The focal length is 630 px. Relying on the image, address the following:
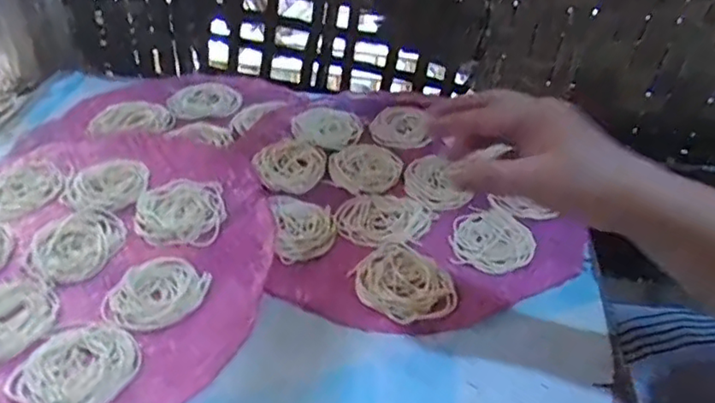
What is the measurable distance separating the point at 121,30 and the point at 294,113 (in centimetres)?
42.7

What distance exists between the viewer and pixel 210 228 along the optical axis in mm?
536

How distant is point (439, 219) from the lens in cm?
56.2

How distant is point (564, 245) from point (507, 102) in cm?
18.2

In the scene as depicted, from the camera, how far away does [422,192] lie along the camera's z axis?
1.948ft

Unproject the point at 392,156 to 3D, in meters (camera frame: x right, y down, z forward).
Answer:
(0.035, -0.046, 0.636)

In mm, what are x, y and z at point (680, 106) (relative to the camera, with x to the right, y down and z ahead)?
(423, -124, 819)

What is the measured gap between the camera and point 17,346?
0.433 m

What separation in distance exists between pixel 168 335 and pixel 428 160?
0.302m

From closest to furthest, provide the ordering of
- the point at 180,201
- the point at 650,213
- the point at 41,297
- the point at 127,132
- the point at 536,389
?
the point at 650,213
the point at 536,389
the point at 41,297
the point at 180,201
the point at 127,132

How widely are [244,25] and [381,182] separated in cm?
40.4

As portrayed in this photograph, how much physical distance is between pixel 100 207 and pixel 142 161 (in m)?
0.072

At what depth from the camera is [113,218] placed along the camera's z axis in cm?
54.2

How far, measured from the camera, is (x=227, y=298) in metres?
0.479

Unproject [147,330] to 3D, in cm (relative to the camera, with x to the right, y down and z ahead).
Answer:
(-15.0, 9.2, 45.1)

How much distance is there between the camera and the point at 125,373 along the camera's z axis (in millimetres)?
418

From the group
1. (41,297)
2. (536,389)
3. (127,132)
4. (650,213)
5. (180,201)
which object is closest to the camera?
(650,213)

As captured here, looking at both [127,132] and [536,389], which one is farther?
[127,132]

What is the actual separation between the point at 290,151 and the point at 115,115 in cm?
20.3

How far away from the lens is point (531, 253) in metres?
0.524

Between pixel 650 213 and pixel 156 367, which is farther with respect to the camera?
pixel 156 367

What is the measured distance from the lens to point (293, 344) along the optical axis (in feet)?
1.476
